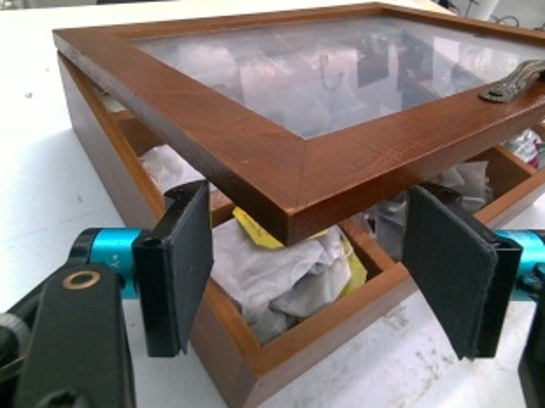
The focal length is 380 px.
Prompt: Camera-to-point at [410, 83] range? [centimeters]
Response: 17.6 cm

Prompt: camera to the point at [263, 63] distance pls
[centimeters]
Response: 19.3 cm

Prompt: Please compute the straight-line distance between the point at [263, 63] and the point at [410, 83]. [centimeters]
Response: 7.2 cm

Prompt: Guess how far the point at [276, 65] is from the lens. [centimeters]
Response: 19.2 cm

Prompt: What's the straight distance from the point at [226, 349] over to the point at [35, 30]? [centimeters]
Response: 32.0 cm

Prompt: how far away is the point at [276, 65] from the point at [9, 193]
[centimeters]
Response: 15.2 cm

